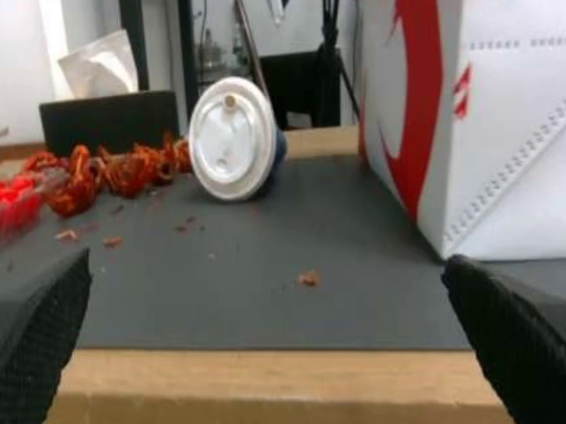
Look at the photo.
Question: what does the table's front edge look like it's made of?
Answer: light wood

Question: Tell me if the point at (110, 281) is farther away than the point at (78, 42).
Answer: No

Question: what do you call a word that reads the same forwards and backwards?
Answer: it's called a palindrome.

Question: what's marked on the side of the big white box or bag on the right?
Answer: a big curved red design

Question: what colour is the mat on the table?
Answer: dark grey

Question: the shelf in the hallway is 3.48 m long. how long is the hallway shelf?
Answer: 3.48 m

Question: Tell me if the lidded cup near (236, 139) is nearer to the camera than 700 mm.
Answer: Yes

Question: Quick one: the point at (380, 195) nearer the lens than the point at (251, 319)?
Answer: No

